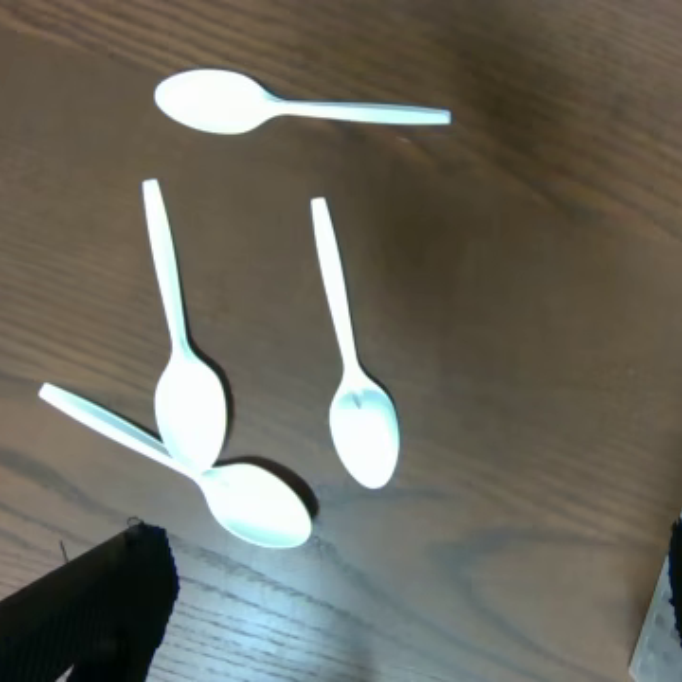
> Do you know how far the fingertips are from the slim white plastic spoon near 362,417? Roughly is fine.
25 centimetres away.
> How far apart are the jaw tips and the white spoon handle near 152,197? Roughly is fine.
32 centimetres in a straight line.
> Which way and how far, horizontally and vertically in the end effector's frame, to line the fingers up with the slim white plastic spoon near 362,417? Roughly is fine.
It's 3 centimetres left and 12 centimetres down.
